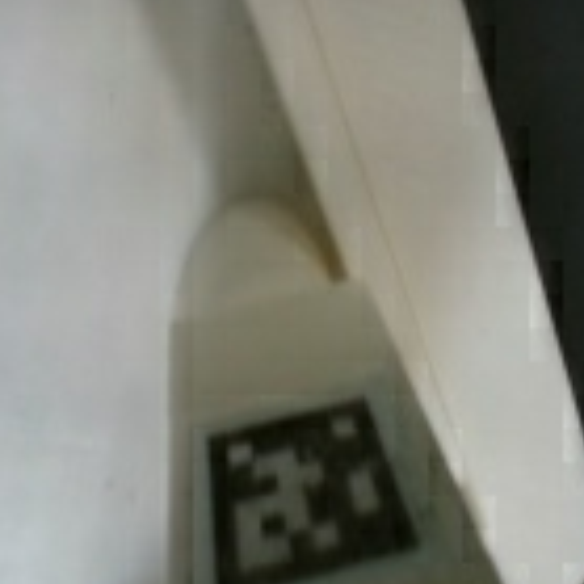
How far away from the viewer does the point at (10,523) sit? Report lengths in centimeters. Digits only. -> 13.0
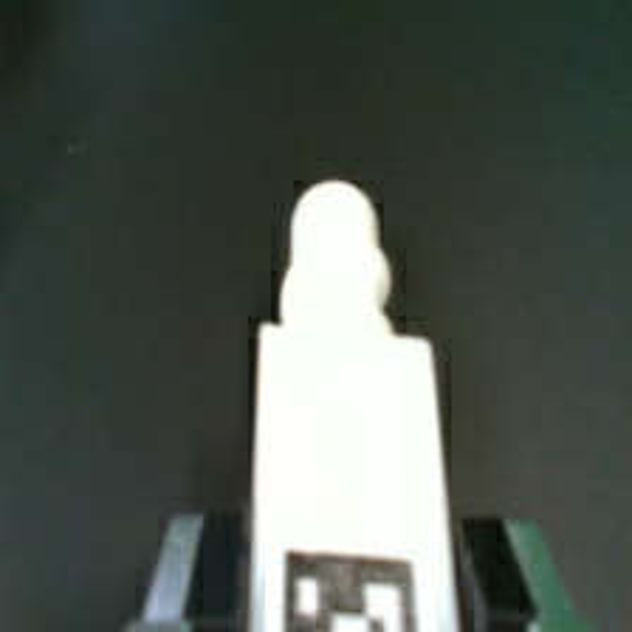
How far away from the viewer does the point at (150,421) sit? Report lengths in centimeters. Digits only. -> 10.1
